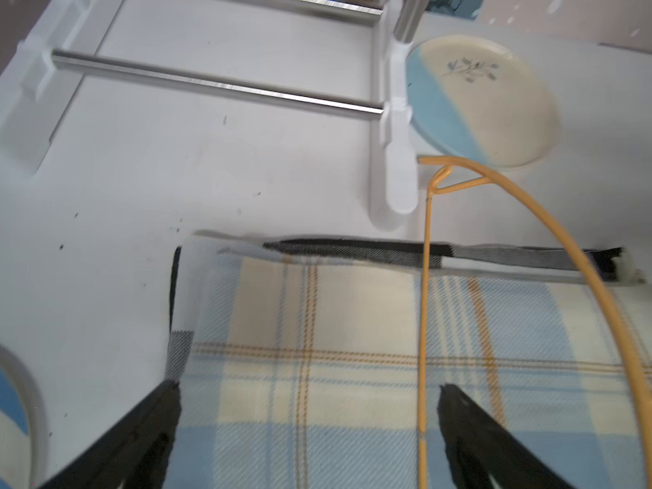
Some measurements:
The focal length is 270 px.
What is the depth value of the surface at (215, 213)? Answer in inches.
About 10.4in
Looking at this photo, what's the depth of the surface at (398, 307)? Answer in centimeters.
About 23.0cm
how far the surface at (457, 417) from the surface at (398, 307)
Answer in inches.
About 5.7in
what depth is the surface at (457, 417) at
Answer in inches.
About 3.4in
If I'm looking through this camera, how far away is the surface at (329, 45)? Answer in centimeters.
About 36.2cm
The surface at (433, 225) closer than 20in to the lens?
Yes
